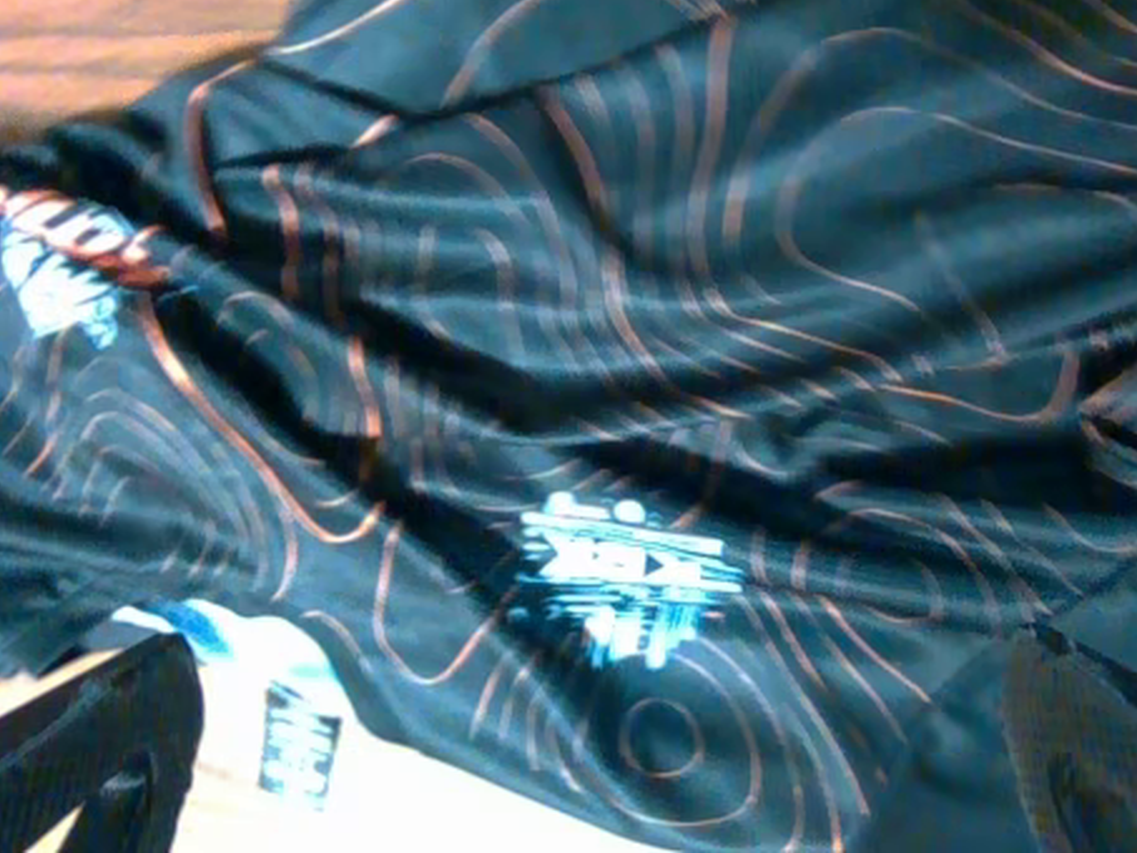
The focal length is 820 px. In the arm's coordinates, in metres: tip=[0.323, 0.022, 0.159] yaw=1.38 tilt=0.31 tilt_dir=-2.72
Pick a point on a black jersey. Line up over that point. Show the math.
Black jersey: pixel (653, 329)
Spot straight below the gripper: (691, 414)
Error right in the image: about -0.012 m
Error up in the image: about 0.026 m
Image right, in the arm's axes = (cos(yaw), sin(yaw)) = (cos(1.38), sin(1.38)) = (0.190, 0.982)
Image up, in the arm's axes = (-sin(yaw), cos(yaw)) = (-0.982, 0.190)
Move = error right * image right + error up * image up = -0.012 * (0.190, 0.982) + 0.026 * (-0.982, 0.190) = (-0.028, -0.007) m
Goal = tip + move = (0.323, 0.022) + (-0.028, -0.007) = (0.295, 0.015) m
Distance to move = sqrt((-0.028)^2 + (-0.007)^2) = 0.029 m
Lined up to begin with (within 0.02 m)? 0.029 >= 0.02, so no
